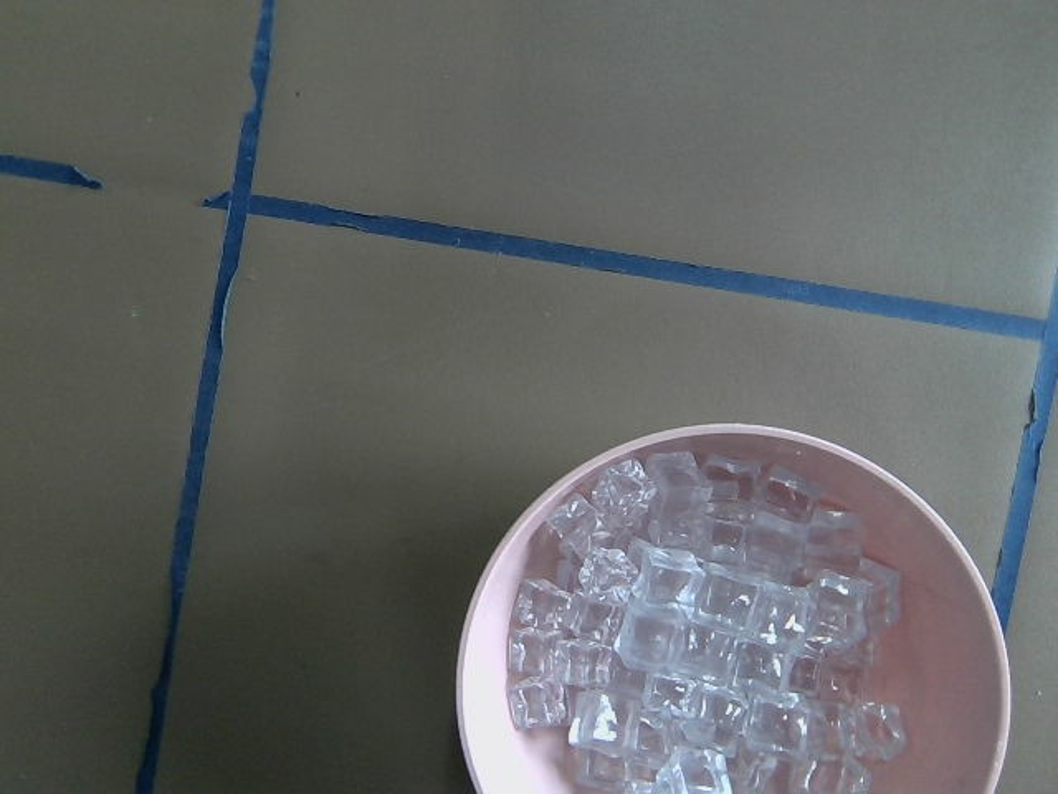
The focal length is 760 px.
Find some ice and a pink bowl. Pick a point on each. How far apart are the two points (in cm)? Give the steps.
Ice: at (534, 698), depth: about 33.4 cm
Pink bowl: at (943, 669), depth: about 30.4 cm
Gap in the image plane: about 16.5 cm
Depth gap = 33.4 - 30.4 = 3.0 cm
Distance = sqrt(gap in the image plane^2 + depth gap^2) = sqrt(16.5^2 + 3.0^2) = 16.8 cm
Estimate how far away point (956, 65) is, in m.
0.360
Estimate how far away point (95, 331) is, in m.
0.397
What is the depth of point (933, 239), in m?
0.363
